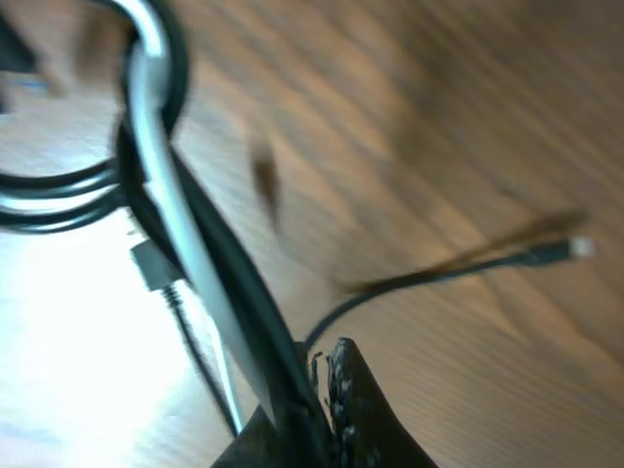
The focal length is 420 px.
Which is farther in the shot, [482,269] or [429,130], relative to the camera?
[482,269]

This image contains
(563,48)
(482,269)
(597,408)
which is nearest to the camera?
(563,48)

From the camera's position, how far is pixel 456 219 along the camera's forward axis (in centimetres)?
18.7

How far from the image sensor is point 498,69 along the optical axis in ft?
0.551

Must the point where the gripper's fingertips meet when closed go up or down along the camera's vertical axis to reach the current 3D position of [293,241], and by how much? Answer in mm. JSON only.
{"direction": "up", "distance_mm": 31}

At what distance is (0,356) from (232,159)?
0.487 feet

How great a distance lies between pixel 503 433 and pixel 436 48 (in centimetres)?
20.0

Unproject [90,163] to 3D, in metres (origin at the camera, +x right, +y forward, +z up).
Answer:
(-0.091, 0.174, 0.029)

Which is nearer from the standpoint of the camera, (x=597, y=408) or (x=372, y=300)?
(x=372, y=300)

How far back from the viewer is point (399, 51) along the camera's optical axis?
0.539 ft

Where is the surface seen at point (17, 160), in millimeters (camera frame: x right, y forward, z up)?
(-121, 172, 30)

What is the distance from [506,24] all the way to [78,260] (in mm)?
204

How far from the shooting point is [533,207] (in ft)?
0.613

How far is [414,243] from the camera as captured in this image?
0.624 ft

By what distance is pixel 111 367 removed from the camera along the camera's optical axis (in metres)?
0.205

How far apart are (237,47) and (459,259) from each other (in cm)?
13.2

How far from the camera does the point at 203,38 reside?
6.31 inches

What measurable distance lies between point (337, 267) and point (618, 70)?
142 millimetres

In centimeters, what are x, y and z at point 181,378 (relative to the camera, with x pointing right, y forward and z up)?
(-6.4, 20.8, -7.2)

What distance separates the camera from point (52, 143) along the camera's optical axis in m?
0.170

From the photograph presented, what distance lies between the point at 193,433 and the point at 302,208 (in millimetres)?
134

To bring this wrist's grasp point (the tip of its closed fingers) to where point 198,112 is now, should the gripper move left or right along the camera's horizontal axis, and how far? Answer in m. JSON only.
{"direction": "left", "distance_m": 0.046}

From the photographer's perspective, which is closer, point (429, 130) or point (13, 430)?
point (429, 130)

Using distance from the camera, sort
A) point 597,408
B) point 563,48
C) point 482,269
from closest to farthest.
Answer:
point 563,48, point 482,269, point 597,408

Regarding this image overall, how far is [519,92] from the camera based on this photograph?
0.562ft

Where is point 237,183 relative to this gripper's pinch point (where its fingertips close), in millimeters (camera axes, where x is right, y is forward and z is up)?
(-32, 84, 56)

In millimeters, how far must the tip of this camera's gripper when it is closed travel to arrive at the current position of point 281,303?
104
